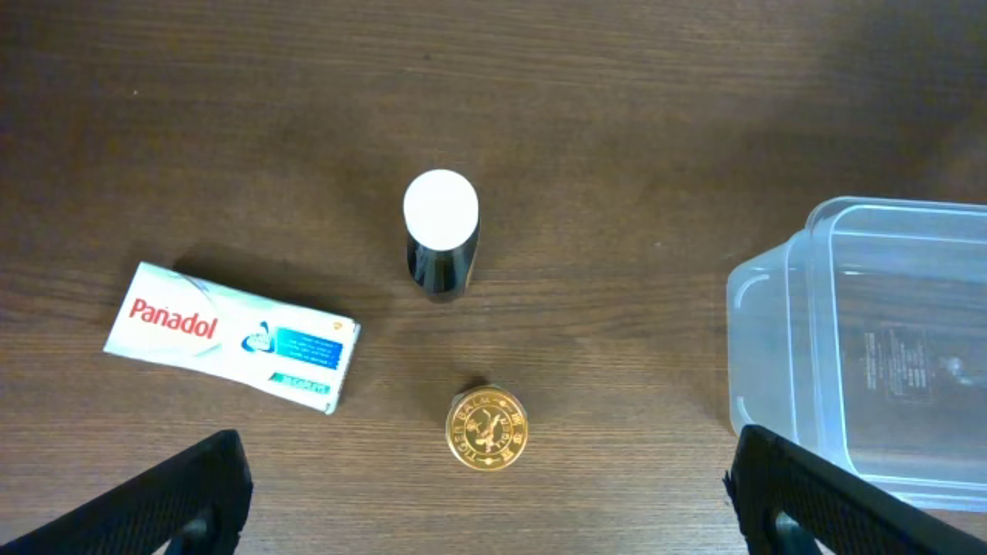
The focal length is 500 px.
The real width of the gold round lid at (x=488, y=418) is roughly 39 mm.
